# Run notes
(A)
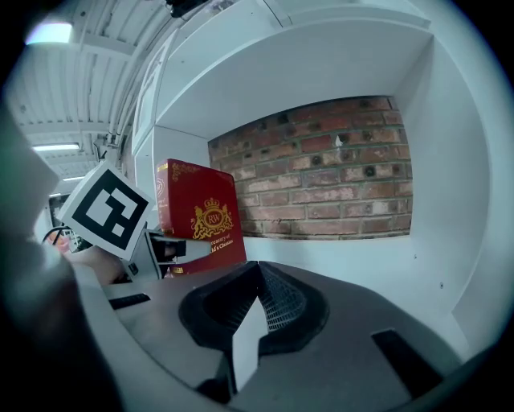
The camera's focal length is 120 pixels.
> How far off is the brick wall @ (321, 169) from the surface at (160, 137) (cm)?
53.2
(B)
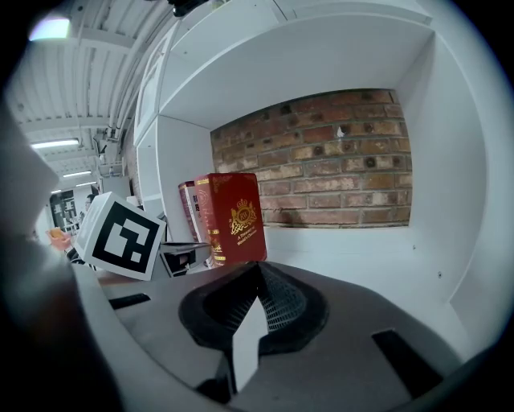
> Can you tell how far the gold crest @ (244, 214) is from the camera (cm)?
28.4
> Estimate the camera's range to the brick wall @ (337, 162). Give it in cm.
35.3
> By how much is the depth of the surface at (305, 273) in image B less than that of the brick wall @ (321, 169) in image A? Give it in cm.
29.3
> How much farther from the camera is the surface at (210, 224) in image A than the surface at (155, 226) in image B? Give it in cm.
11.7
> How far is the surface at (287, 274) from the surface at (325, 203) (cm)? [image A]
37.4
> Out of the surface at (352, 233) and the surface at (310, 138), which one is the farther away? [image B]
surface at (310, 138)
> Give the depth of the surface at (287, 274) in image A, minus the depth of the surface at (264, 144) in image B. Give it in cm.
-37.4
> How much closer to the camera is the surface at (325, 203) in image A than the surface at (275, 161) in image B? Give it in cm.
6.5
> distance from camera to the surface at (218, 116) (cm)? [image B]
37.1
